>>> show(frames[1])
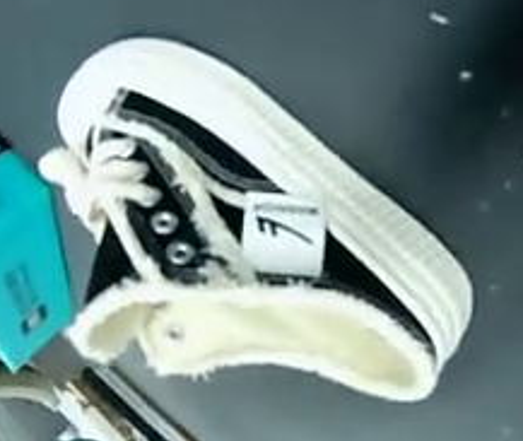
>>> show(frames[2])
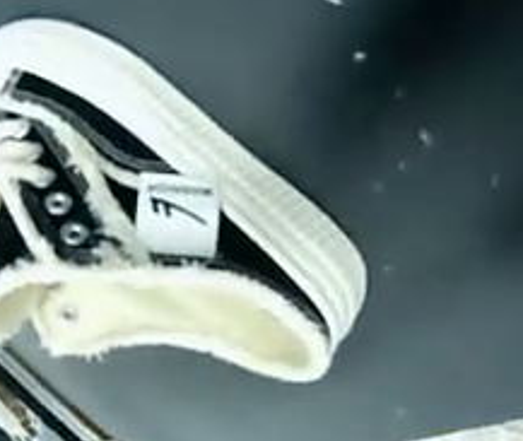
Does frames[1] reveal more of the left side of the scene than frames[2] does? yes
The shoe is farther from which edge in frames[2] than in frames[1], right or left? right
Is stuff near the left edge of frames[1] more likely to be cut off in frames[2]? yes
